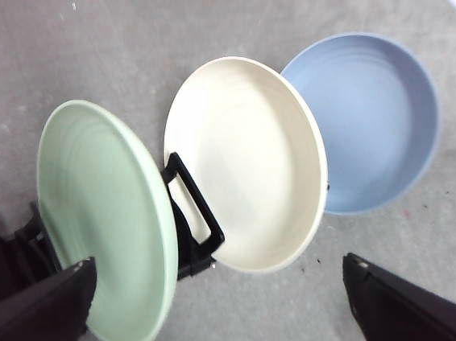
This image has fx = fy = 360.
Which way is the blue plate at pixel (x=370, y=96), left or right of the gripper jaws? Right.
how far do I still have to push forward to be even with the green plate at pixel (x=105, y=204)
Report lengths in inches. 6.8 in.
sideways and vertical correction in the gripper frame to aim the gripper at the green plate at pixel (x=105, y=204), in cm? Left: 9.9 cm, down: 4.7 cm.
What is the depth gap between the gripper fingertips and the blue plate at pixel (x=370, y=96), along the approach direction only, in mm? 296 mm.
